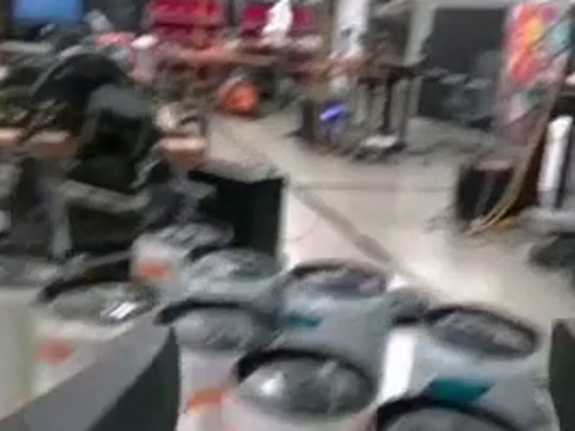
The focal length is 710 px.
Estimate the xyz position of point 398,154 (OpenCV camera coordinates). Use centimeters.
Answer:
(83.0, -45.1, 528.7)

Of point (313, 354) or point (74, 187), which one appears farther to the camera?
point (74, 187)

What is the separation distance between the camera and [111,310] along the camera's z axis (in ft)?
0.973

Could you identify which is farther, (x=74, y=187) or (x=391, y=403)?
(x=74, y=187)

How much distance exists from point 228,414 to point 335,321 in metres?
0.102

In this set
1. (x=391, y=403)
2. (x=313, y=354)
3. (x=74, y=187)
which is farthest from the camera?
(x=74, y=187)

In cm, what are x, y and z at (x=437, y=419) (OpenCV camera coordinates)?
(5.0, 6.9, 23.3)

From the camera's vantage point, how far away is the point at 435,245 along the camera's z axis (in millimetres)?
3976

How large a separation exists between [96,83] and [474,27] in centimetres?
487.0

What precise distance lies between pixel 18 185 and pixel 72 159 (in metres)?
0.047

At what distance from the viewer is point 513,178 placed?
4.286 meters

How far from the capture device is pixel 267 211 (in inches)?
114.52

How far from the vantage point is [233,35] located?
5.387 metres

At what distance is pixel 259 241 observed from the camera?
2932 mm

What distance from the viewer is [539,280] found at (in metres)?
3.545

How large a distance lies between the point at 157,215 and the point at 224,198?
7.589 ft

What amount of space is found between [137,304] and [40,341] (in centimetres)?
4.4

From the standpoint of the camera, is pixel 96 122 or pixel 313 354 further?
pixel 96 122

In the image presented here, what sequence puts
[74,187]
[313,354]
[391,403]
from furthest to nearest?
[74,187], [313,354], [391,403]

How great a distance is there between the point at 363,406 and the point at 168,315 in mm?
102

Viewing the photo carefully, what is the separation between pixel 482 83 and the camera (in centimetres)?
508.0

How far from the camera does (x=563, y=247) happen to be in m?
3.849

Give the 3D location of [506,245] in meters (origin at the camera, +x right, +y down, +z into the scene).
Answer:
(1.290, 0.181, 4.119)
